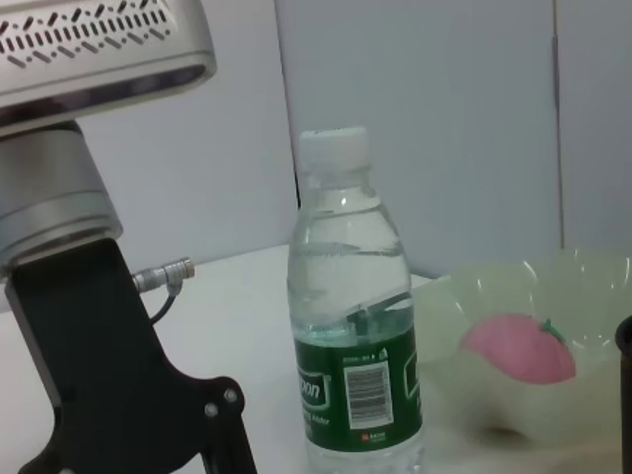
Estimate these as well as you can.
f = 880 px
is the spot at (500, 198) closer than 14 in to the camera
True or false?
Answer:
False
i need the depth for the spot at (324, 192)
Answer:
40.3 cm
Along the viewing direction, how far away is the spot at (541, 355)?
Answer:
45.5 cm
